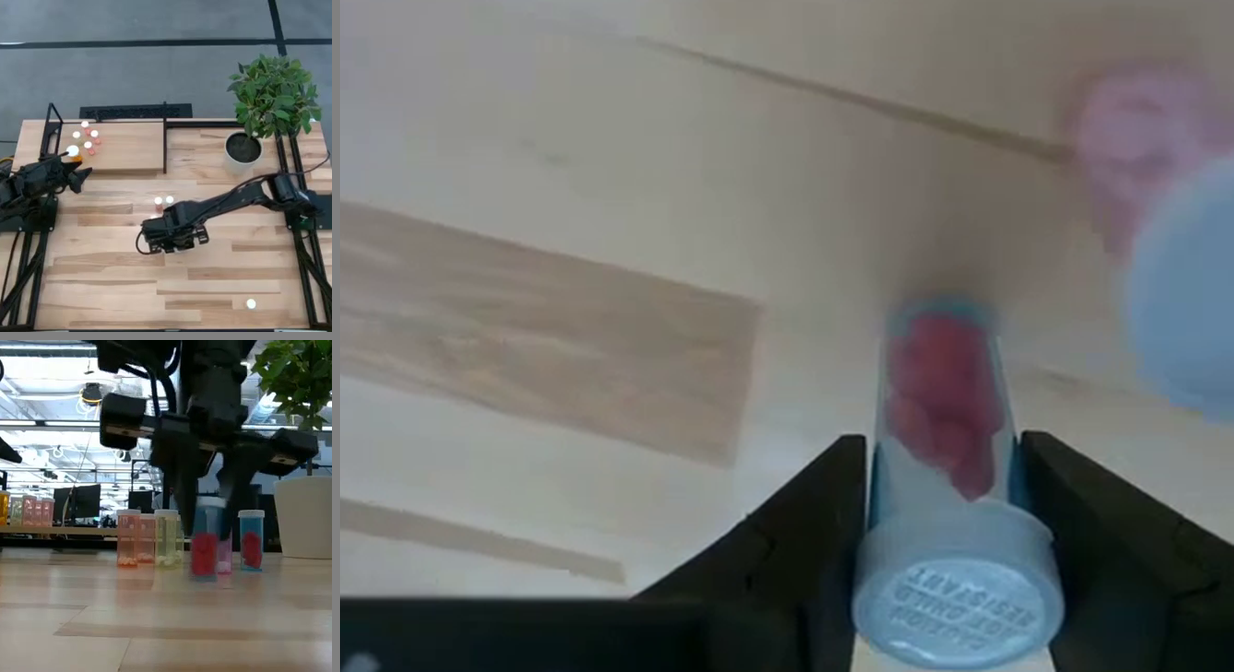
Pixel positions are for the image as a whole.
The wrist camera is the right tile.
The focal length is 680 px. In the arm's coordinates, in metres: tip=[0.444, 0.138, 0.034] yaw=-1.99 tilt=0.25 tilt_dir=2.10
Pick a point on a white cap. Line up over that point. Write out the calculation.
White cap: at (956, 588)
Where the gripper would land: (937, 464)
Error right in the image ≈ 0.004 m
Error up in the image ≈ 0.008 m, after correcting for the viewing angle (in raw pixels, the point is below the landing spot)
Image right, in the arm's axes = (cos(yaw), sin(yaw)) = (cos(-1.99), sin(-1.99)) = (-0.407, -0.913)
Image up, in the arm's axes = (-sin(yaw), cos(yaw)) = (0.913, -0.407)
Move = error right × image right + error up × image up = 0.004 × (-0.407, -0.913) + 0.008 × (0.913, -0.407) = (0.006, -0.007) m
Goal = tip + move = (0.444, 0.138) + (0.006, -0.007) = (0.450, 0.131) m
Length of the move = √(0.006² + (-0.007)²) = 0.009 m
Lined up before the move (within 0.02 m)? 0.009 < 0.02, so yes
